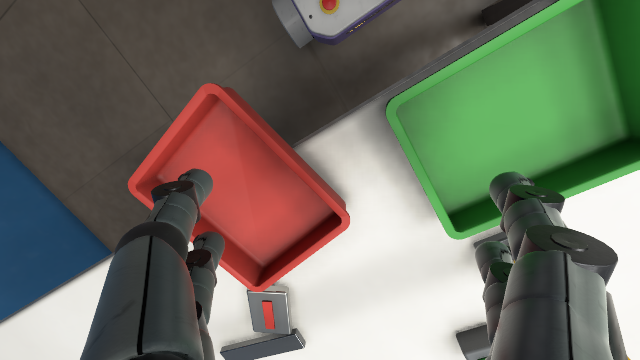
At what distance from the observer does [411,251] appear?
0.917 ft

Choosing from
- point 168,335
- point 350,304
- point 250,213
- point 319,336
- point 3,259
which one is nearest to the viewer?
point 168,335

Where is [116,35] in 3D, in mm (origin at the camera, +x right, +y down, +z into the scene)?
(-724, -514, 931)

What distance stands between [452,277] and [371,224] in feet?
0.364

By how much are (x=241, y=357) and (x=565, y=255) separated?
1.335 ft

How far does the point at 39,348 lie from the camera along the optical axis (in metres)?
0.414

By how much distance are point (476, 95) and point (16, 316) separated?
2.186 feet

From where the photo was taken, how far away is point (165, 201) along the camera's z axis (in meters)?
0.098

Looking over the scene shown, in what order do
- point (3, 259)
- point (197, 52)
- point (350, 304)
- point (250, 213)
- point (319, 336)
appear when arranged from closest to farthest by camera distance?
point (250, 213)
point (350, 304)
point (319, 336)
point (197, 52)
point (3, 259)

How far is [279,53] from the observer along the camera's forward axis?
900 mm

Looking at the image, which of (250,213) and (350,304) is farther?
(350,304)

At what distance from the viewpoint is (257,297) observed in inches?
12.21

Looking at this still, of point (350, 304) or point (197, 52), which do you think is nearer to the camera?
point (350, 304)

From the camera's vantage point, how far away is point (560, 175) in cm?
22.0

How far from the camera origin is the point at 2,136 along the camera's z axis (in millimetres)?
1131

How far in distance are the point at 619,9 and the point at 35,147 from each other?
5.660 ft

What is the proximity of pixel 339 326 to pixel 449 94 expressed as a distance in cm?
29.3

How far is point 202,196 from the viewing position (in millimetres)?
119

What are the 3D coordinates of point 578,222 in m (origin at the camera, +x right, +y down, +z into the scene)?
(0.246, 0.040, 0.249)

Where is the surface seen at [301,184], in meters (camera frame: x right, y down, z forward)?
(-0.018, 0.004, 0.259)

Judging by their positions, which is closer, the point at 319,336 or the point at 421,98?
the point at 421,98

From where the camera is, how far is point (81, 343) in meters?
0.398

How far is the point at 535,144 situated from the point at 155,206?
0.279m
